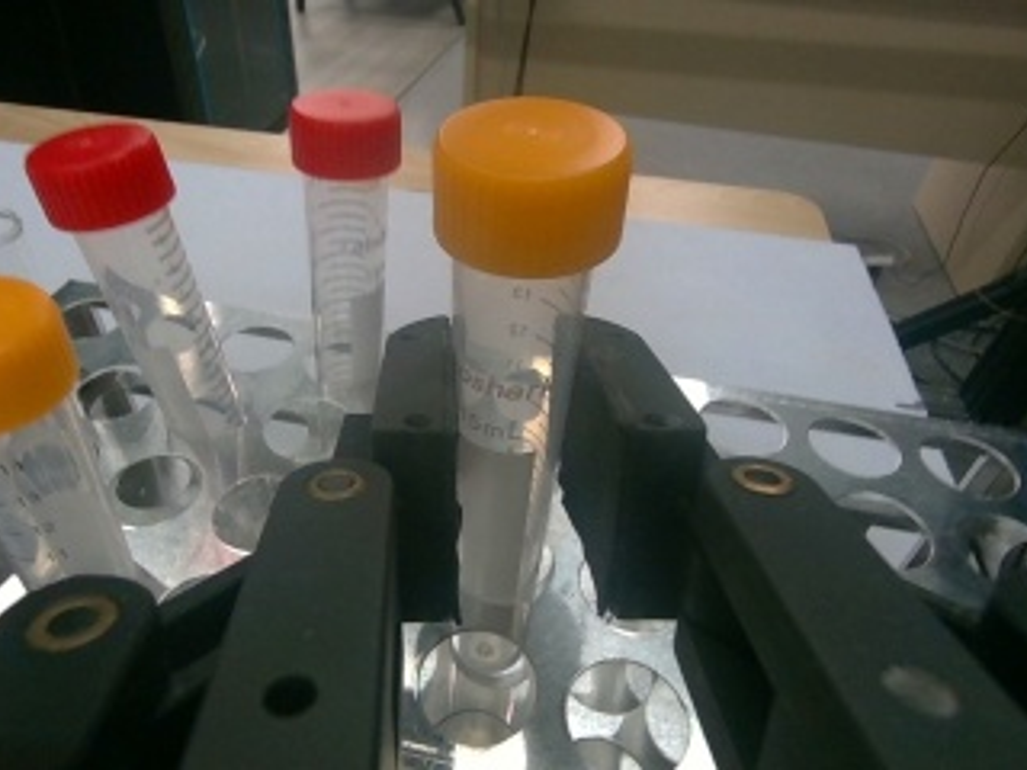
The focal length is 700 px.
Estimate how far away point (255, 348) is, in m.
0.18
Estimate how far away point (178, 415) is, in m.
0.14
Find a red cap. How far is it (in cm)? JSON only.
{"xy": [341, 120], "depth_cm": 12.5}
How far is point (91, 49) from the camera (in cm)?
132.8
